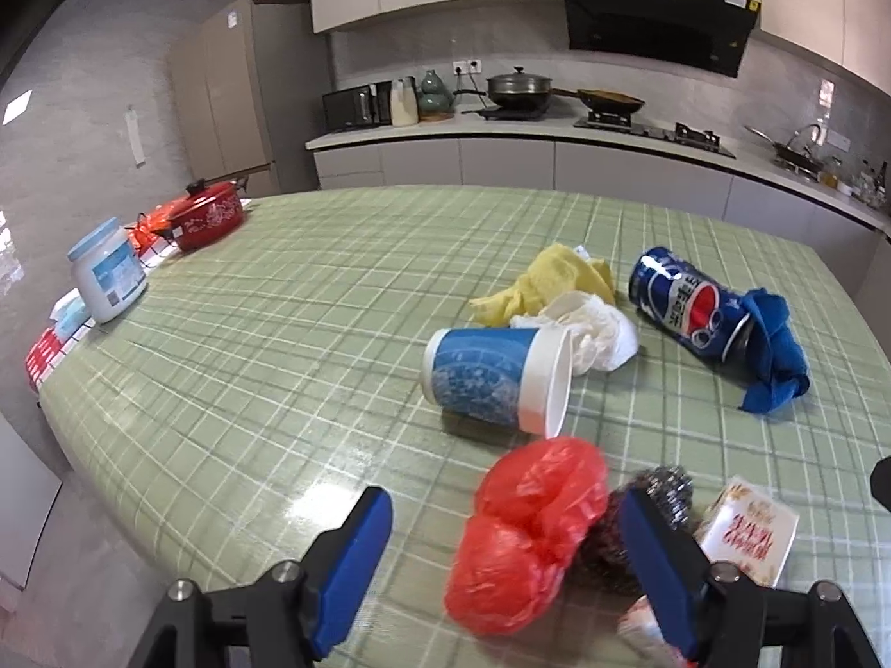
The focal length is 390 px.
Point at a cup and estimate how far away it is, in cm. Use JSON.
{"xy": [500, 375], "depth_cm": 21.4}
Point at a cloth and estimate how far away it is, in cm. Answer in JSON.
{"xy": [557, 272], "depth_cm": 29.8}
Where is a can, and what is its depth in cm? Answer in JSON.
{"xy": [699, 312], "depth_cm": 26.9}
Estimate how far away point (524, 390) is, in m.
0.208
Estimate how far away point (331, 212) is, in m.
0.560
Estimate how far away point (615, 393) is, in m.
0.273
